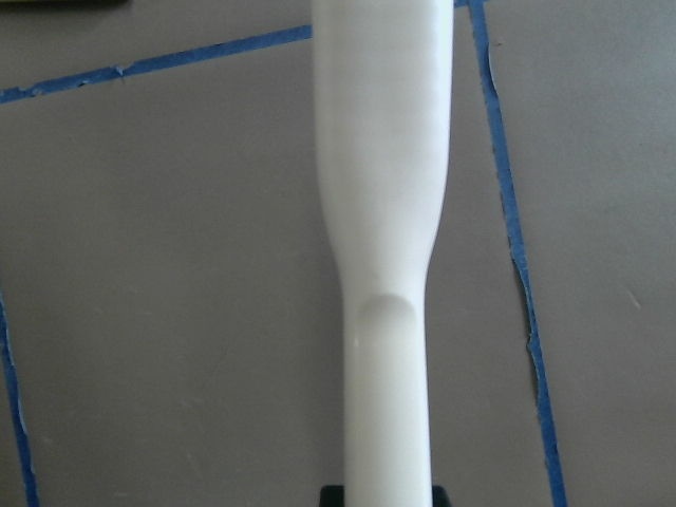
Operator: What's the distance from my viewpoint to the spot at pixel <196, 199> (centimeters)? Reply in plain English.
Robot: The z-distance from the camera to the spot at pixel <196, 199> is 37.1 centimeters.
Operator: Estimate how far from the lens the spot at pixel <520, 243> is. In centimeters, please. Reply in plain English.
Robot: The distance between the camera and the spot at pixel <520, 243> comes out to 35.9 centimeters.
Operator: From this vantage point, how far off is the spot at pixel <321, 123> (centimeters)? Reply in plain English.
Robot: From where the picture was taken, the spot at pixel <321, 123> is about 13.3 centimeters away.
Operator: dist the spot at pixel <196, 199> to the spot at pixel <520, 243> (centimeters)? Reply in plain English.
Robot: The spot at pixel <196, 199> and the spot at pixel <520, 243> are 24.4 centimeters apart.
